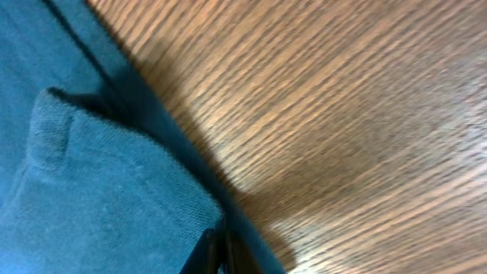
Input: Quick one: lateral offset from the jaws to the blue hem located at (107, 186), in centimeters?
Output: About 5.1 centimeters left, I think.
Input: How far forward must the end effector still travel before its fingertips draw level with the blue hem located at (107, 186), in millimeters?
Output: 24 millimeters from the fingertips.
